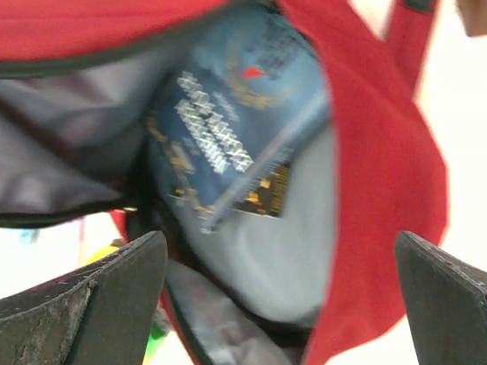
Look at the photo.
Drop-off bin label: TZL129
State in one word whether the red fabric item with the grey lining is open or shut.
Open
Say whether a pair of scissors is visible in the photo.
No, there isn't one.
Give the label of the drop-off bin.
The drop-off bin's label is TZL129.
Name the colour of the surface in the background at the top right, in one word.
White
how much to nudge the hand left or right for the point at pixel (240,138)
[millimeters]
39 to the left
